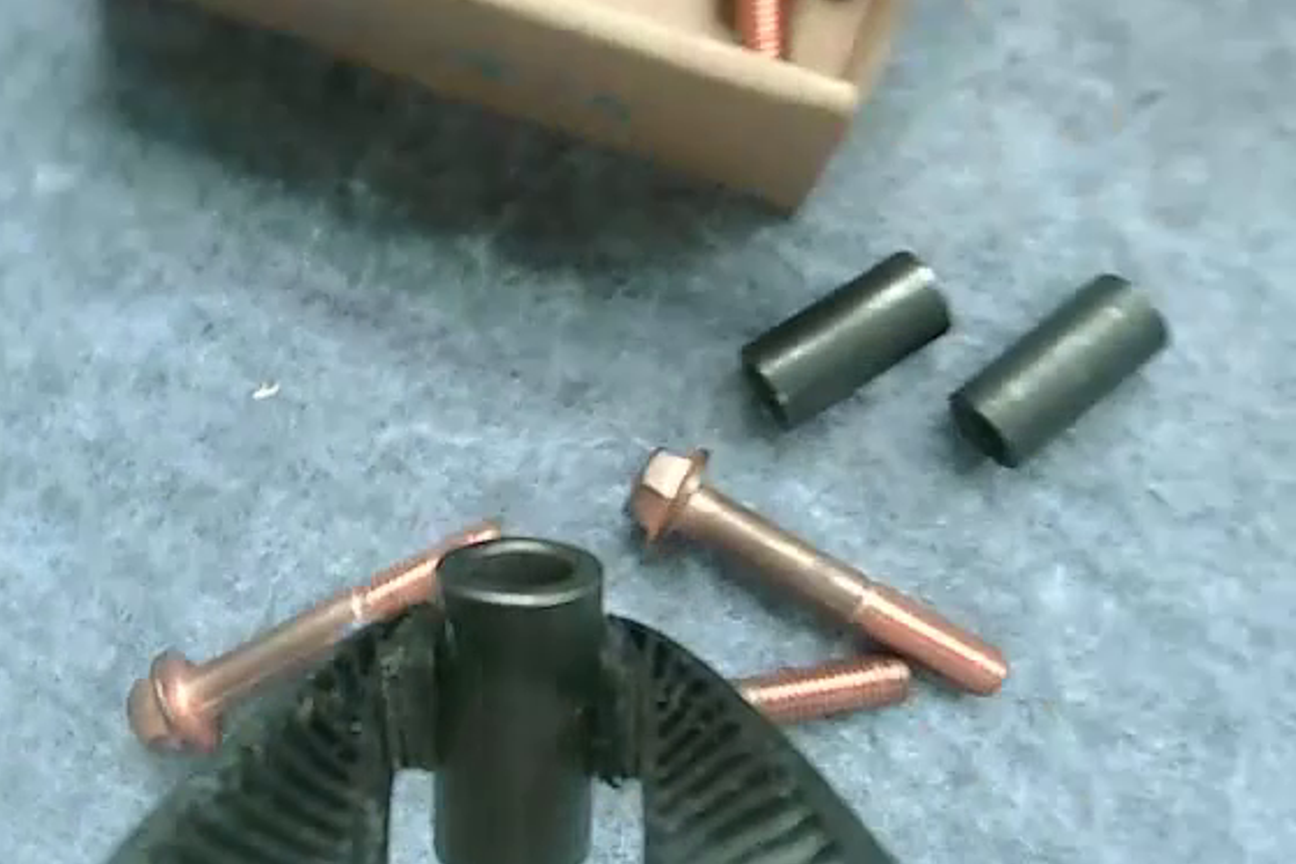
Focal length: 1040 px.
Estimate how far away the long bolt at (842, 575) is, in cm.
19.0
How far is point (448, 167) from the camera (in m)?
0.205
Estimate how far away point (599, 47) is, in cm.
15.5
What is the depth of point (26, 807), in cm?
20.8
